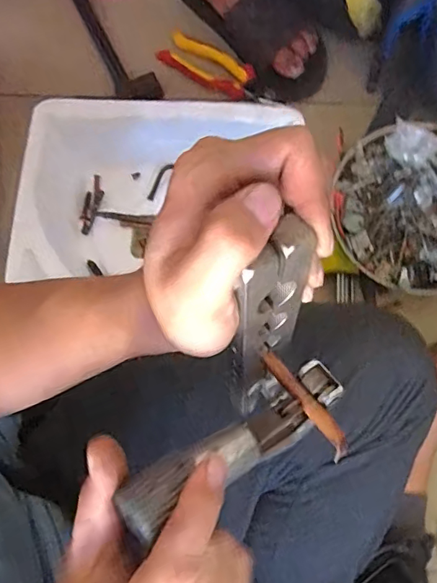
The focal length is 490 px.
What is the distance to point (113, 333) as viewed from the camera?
26.3 centimetres

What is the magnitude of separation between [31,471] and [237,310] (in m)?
0.304

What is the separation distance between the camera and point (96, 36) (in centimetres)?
85.1

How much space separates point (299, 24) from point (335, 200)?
272mm

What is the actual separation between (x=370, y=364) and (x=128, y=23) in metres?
0.696

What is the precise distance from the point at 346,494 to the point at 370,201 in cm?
33.1

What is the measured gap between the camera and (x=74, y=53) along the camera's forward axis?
2.858 feet

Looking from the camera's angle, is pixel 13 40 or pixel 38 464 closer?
pixel 38 464

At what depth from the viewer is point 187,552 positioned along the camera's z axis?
0.190 meters

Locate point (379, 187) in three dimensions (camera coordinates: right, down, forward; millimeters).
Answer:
(189, -120, 561)

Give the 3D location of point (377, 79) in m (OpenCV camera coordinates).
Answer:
(0.222, -0.290, 0.676)

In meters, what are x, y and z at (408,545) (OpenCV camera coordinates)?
(0.187, 0.251, 0.446)

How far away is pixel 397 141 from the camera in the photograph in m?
0.489

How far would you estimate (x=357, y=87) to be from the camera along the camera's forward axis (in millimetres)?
699

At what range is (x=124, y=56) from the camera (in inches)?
34.15

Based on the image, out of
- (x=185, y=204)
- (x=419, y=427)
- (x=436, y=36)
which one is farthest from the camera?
(x=436, y=36)

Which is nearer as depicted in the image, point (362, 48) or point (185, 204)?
point (185, 204)

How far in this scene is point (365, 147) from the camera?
608 millimetres

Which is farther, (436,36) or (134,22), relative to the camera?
(134,22)

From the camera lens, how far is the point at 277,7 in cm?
67.1

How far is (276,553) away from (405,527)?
14.1 cm

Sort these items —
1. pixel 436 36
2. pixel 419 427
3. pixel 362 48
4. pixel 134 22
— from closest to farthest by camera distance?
pixel 419 427
pixel 436 36
pixel 362 48
pixel 134 22

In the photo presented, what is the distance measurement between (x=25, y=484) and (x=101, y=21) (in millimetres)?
707
